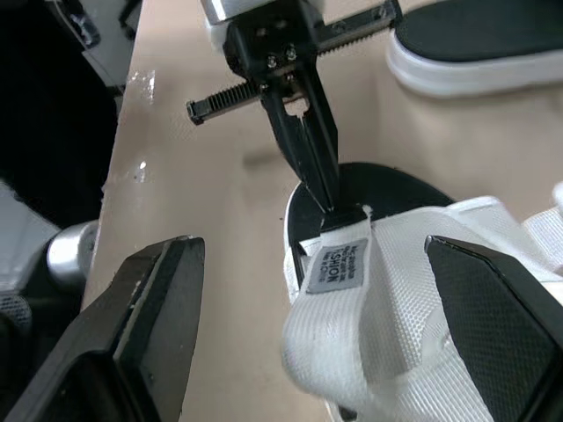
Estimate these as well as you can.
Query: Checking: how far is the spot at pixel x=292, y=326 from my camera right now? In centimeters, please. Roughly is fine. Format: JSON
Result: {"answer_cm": 12}
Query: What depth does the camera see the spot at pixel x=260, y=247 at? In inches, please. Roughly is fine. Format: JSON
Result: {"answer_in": 8}
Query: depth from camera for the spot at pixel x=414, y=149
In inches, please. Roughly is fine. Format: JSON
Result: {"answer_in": 9}
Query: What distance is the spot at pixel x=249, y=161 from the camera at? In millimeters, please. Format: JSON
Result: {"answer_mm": 229}
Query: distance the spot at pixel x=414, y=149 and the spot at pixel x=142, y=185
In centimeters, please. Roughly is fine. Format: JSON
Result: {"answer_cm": 18}
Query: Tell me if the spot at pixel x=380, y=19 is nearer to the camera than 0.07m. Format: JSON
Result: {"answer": false}
